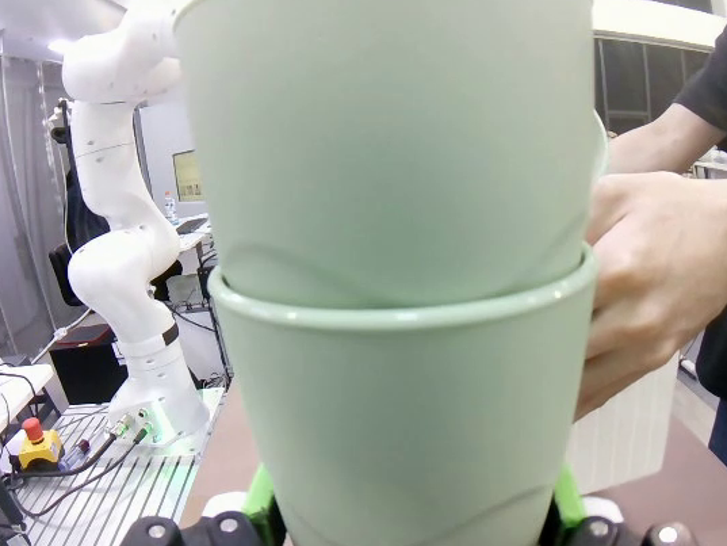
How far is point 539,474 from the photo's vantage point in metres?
0.082

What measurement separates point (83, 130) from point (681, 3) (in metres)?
6.831

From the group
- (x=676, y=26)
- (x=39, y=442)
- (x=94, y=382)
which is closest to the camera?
(x=39, y=442)

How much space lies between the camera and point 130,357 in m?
0.801

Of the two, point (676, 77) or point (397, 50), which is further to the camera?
point (676, 77)

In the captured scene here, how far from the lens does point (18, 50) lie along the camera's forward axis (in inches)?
123.36

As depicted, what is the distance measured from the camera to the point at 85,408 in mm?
978

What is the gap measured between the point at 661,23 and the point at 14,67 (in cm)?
723.4

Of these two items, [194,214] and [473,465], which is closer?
[473,465]

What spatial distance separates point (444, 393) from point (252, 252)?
0.035 meters

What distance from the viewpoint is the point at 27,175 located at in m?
3.545

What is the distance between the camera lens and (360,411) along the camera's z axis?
69 millimetres

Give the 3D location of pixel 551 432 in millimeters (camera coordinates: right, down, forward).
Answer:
(34, 29, 80)

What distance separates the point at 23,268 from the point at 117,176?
3700 mm

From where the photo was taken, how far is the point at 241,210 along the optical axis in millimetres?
70

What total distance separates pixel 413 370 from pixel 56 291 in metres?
4.792

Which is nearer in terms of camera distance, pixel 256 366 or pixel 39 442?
pixel 256 366

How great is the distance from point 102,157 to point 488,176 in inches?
31.56

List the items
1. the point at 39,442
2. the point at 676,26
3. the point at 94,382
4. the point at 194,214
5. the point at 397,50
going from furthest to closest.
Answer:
the point at 676,26 → the point at 194,214 → the point at 94,382 → the point at 39,442 → the point at 397,50

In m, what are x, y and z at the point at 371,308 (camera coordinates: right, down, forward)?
(0.001, 0.005, 0.066)

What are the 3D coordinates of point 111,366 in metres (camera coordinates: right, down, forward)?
(-1.166, 0.413, 2.008)

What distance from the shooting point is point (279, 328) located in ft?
0.224

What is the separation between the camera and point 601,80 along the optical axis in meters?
5.433
